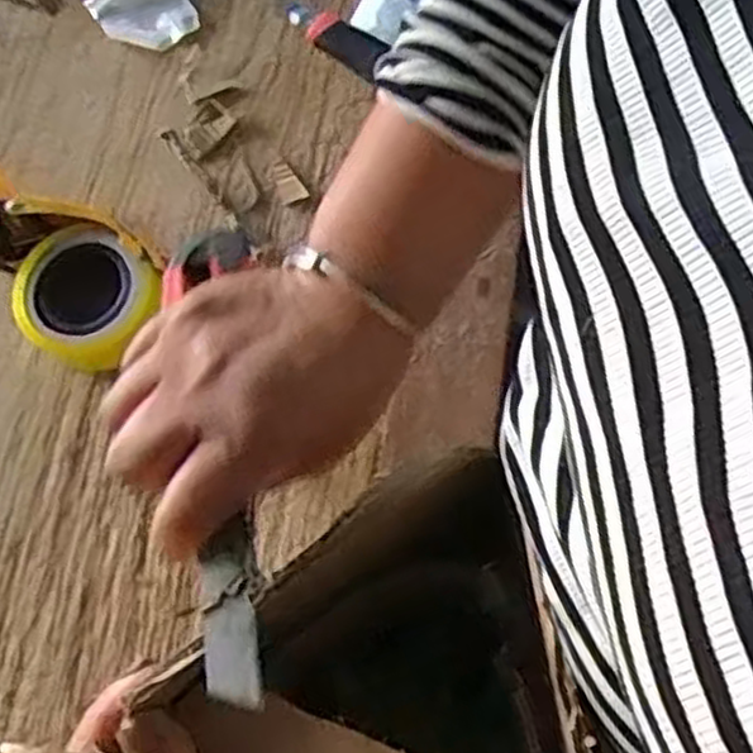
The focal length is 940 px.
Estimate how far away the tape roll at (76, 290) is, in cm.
69.9
